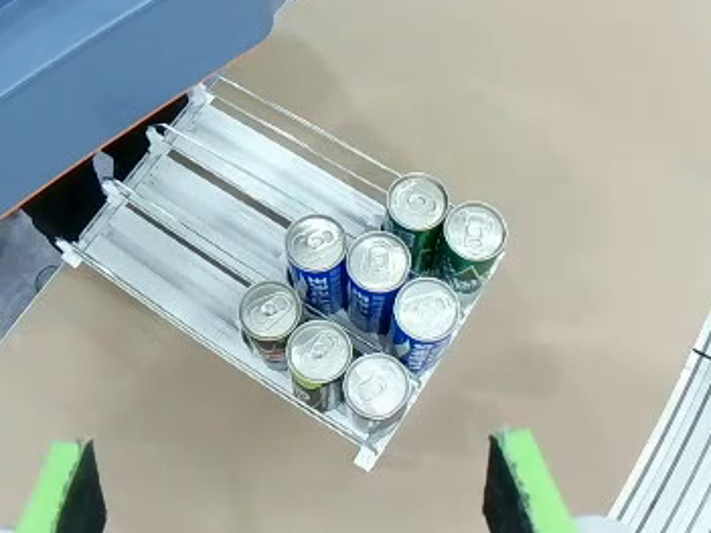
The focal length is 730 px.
**how far away is the point at (203,159) from the camera in this shot
a) 756 millimeters
b) 1757 millimeters
c) 1153 millimeters
d) 496 millimeters**
a)

**please estimate depth for the point at (606,63)
a) 810 millimeters
b) 399 millimeters
c) 1642 millimeters**
a)

**How far is it from the point at (517,21) over to the point at (351,163)?
a) 116 millimeters
b) 180 millimeters
c) 279 millimeters**
c)

**how much deeper in the frame is the point at (517,21) than the point at (112,39)
a) 430 millimeters
b) 216 millimeters**
a)

**Looking at this photo, is the point at (639,128) or the point at (475,426) farther from where the picture was taken?
a) the point at (475,426)
b) the point at (639,128)**
b)

**How far is the point at (351,163) from me, looking through this camera?
a) 522 millimeters
b) 358 millimeters
c) 761 millimeters**
c)

**How far do you reckon the point at (639,128) is from the point at (606,63)?
a) 44 millimeters
b) 91 millimeters
c) 10 millimeters
d) 21 millimeters**
b)

